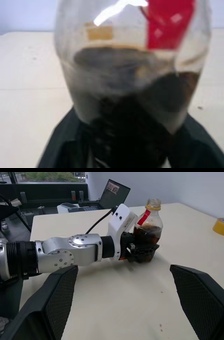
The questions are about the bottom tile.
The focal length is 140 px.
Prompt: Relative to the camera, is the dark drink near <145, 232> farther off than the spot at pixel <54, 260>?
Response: yes

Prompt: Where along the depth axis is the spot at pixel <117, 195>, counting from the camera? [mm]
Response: 908mm

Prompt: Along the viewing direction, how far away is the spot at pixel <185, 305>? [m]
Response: 0.085m

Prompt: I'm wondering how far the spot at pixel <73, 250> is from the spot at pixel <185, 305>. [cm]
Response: 19.8cm

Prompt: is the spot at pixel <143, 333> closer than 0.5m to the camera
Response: yes

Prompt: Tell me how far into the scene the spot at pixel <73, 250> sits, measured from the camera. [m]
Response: 0.245m

